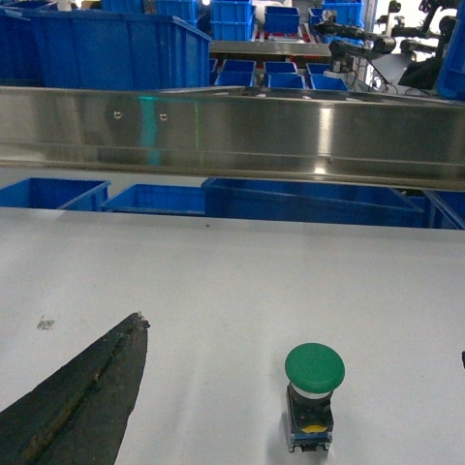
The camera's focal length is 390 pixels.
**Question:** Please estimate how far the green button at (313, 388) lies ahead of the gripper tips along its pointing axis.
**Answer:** 0.082m

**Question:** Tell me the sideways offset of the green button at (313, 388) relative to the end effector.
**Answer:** Right: 0.016m

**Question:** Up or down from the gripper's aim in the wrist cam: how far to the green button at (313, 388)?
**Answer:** Down: 0.125m

